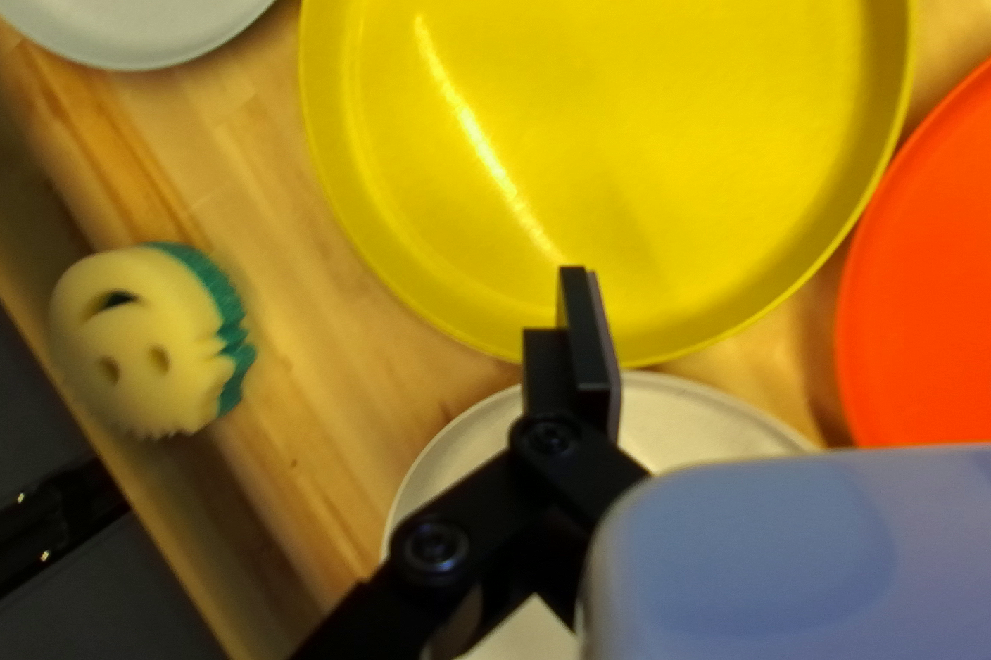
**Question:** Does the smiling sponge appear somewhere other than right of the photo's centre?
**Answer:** yes

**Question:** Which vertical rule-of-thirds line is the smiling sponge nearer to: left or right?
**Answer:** left

